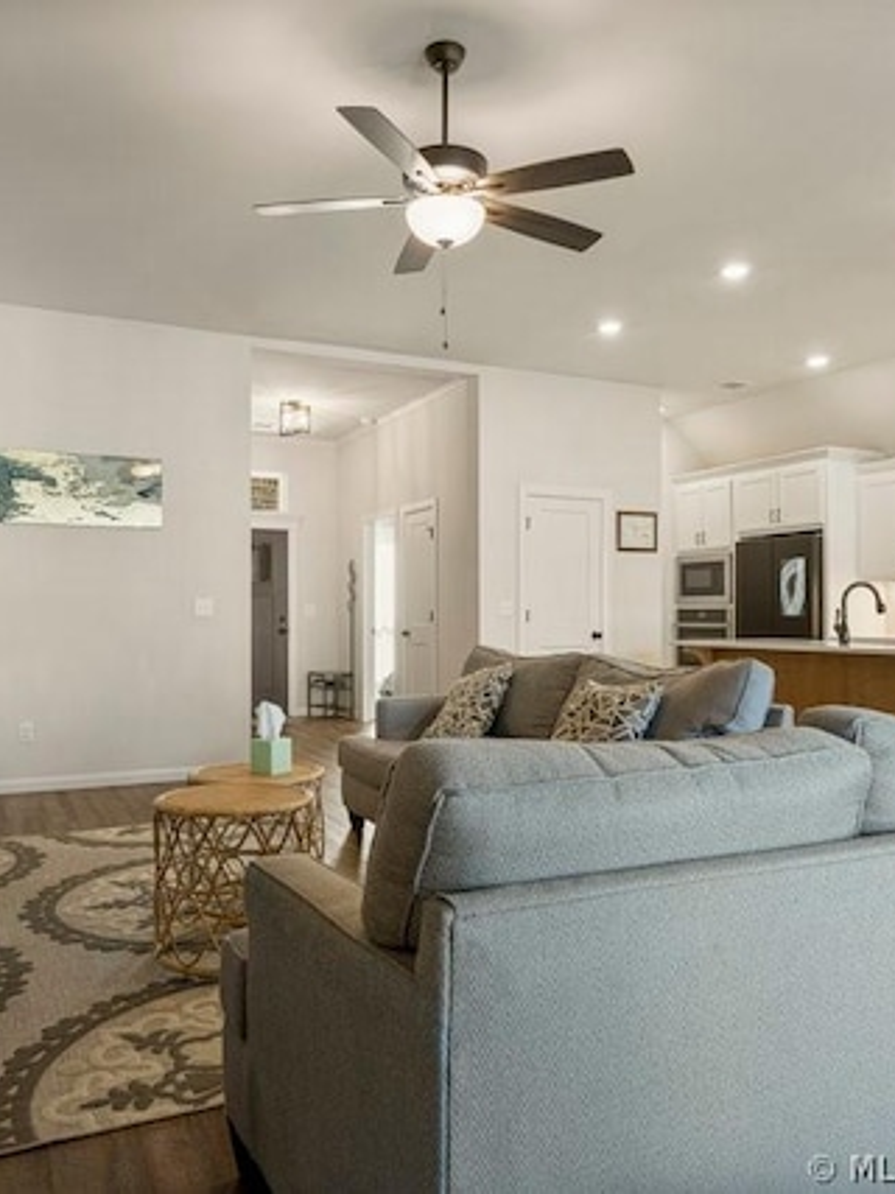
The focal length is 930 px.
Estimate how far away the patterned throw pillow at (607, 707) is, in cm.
318.4
